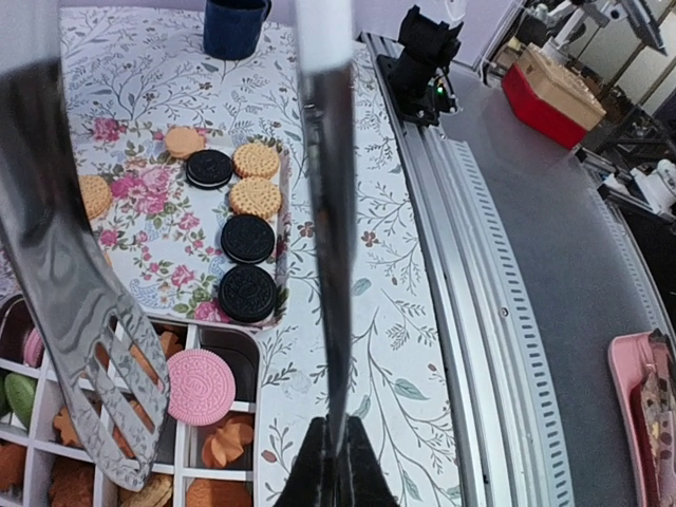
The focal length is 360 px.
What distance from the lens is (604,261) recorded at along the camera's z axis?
19.04 inches

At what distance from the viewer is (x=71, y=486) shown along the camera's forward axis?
13.8 centimetres

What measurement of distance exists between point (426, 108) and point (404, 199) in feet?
0.680

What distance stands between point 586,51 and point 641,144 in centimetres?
197.4

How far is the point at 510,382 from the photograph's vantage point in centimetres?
30.6

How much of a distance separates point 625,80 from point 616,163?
7.027 feet

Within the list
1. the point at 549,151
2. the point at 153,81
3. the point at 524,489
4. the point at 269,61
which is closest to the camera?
the point at 524,489

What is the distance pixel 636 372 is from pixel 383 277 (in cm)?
41.0

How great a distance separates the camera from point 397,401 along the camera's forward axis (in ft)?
0.883

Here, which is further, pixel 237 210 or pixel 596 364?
pixel 596 364

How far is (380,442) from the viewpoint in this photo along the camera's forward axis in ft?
0.810

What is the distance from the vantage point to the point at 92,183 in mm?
272

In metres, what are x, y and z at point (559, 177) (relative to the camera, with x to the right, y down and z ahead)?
(0.420, -0.132, 0.577)

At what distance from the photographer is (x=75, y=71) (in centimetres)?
36.5

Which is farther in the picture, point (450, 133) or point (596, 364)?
point (450, 133)

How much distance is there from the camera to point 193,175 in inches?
12.25

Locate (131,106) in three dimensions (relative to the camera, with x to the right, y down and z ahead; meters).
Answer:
(-0.241, -0.168, 0.358)

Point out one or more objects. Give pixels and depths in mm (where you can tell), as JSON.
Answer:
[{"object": "red box", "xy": [549, 95], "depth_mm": 601}, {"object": "slotted blade", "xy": [96, 350]}, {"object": "pink cookie", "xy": [202, 388], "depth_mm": 182}]
